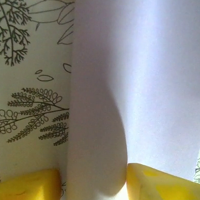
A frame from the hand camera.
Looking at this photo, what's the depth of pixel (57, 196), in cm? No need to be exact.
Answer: 9 cm.
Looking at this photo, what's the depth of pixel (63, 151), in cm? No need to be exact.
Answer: 9 cm.
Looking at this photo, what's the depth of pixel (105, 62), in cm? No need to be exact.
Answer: 8 cm.
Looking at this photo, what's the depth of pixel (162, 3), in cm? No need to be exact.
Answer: 9 cm.
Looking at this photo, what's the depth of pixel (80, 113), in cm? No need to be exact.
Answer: 8 cm.
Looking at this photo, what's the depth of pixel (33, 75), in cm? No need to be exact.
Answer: 8 cm.
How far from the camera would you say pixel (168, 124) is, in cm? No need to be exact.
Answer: 11 cm.
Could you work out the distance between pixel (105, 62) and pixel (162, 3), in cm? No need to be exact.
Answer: 4 cm.
